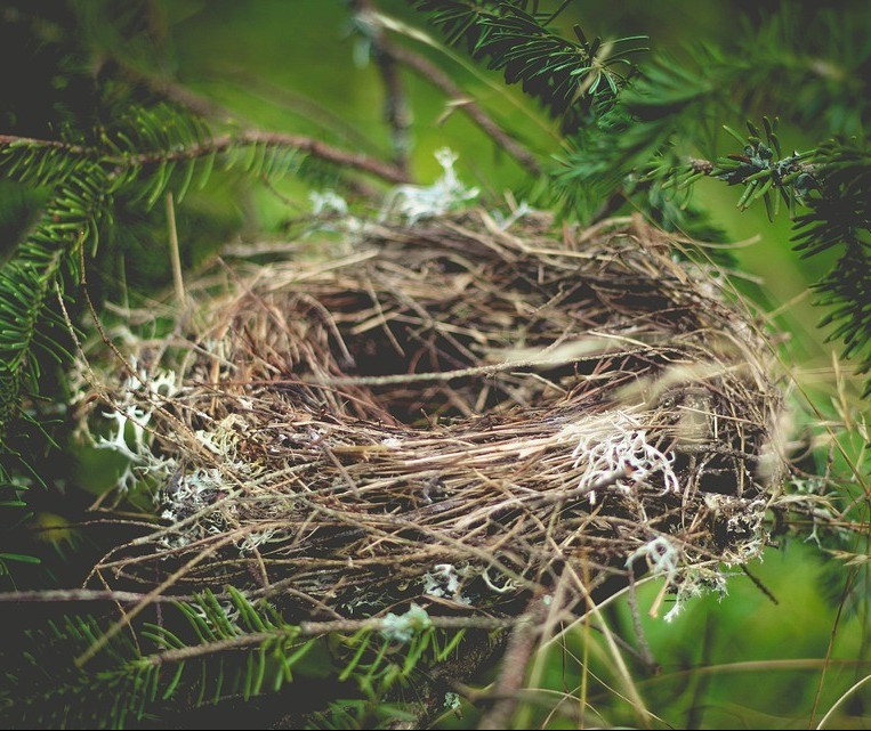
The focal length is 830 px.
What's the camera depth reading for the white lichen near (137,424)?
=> Depth: 13.8 cm.
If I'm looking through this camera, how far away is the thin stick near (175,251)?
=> It's roughly 17.1 cm from the lens.
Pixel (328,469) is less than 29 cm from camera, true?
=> yes
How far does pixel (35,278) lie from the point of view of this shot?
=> 13.9 cm.
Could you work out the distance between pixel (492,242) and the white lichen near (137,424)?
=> roughly 8.0 cm
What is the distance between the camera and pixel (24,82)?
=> It's roughly 15.6 cm from the lens.
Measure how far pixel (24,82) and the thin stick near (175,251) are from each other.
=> Estimated: 4.1 cm.
